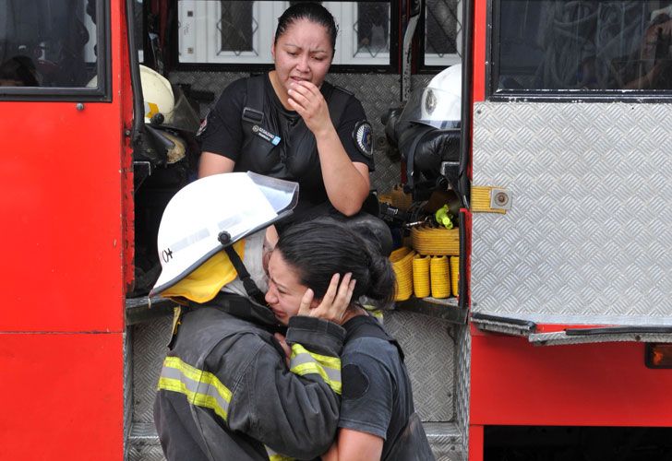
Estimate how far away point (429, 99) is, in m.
7.38
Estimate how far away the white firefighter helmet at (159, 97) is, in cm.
769.7
